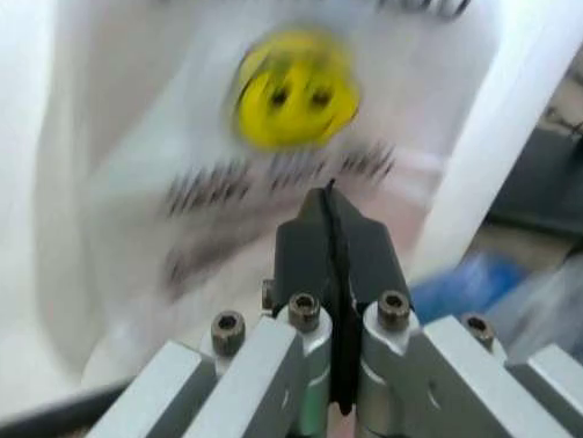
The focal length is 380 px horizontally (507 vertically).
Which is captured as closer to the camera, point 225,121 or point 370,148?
point 225,121

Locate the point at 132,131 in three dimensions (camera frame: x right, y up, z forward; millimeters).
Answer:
(-103, 43, 242)

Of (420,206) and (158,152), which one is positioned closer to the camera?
(158,152)

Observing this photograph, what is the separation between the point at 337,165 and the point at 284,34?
0.121 metres

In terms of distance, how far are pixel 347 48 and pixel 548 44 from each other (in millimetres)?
372

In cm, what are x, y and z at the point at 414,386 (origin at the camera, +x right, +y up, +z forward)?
(2.7, -2.7, 8.2)

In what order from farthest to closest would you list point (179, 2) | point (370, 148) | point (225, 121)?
point (370, 148), point (225, 121), point (179, 2)

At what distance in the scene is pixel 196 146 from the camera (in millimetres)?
280

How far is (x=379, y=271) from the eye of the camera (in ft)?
0.342

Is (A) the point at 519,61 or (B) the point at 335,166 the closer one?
(B) the point at 335,166

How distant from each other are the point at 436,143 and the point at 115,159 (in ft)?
0.912

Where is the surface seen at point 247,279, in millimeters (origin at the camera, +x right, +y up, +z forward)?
(-47, -48, 399)

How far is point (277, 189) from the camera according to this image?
0.345m

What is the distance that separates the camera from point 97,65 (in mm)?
198

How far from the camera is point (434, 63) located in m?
0.310

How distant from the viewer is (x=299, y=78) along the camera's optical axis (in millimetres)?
298

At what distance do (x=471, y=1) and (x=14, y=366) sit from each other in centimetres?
47.8

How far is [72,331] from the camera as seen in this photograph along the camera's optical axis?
0.278 m

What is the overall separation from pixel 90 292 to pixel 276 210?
165 mm

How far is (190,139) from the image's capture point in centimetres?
27.4

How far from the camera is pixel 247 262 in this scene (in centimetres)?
38.5

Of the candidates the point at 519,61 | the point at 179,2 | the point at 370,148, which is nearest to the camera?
the point at 179,2

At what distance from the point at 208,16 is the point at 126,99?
66mm
